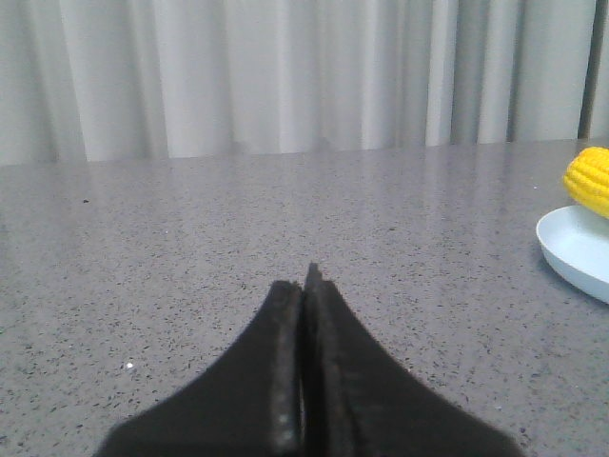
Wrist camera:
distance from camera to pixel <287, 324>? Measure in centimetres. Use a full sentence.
The distance between the lens and pixel <287, 324> is 9.3 cm.
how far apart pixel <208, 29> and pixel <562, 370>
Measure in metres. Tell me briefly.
Straight-line distance, pixel <208, 29> to pixel <562, 370>: 0.624 m.
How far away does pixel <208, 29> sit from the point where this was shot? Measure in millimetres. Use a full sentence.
Pixel <208, 29> sits 684 mm from the camera.
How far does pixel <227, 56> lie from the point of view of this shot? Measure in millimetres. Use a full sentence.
The depth of pixel <227, 56> is 707 mm.
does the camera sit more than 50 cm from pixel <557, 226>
Nope
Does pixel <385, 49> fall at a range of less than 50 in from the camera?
Yep
